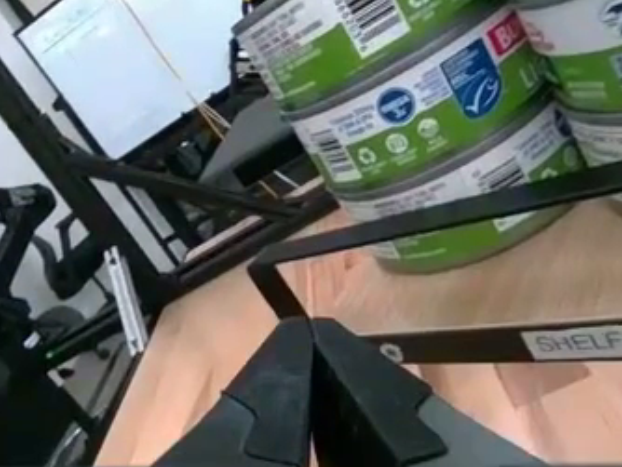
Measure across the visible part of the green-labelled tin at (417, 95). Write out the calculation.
Real size ≈ 3.1 cm
Endpoints: (397, 59), (451, 155)
Apparent size = √((451 - 397)² + (155 - 59)²) = 110 px
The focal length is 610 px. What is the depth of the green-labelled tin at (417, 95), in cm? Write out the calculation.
Distance = focal length × real size / apparent size = 610 × 3.1 / 110 = 17.2 cm
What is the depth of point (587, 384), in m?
0.313
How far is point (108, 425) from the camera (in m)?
0.616
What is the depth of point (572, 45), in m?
0.133
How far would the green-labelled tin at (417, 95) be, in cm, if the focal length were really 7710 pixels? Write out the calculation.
Distance = focal length × real size / apparent size = 7710 × 3.1 / 110 = 217.3 cm
